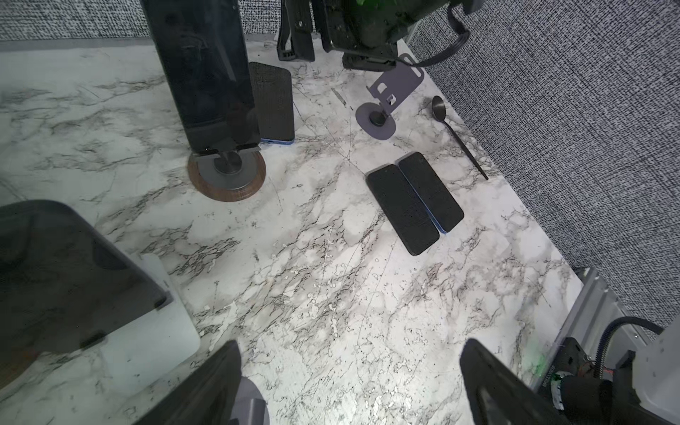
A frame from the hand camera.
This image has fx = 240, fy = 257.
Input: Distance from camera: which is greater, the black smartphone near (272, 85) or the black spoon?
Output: black spoon
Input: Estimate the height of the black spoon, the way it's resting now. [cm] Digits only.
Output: 2.1
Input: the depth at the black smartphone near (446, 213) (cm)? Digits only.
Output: 42.6
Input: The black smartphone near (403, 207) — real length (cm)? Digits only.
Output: 14.6
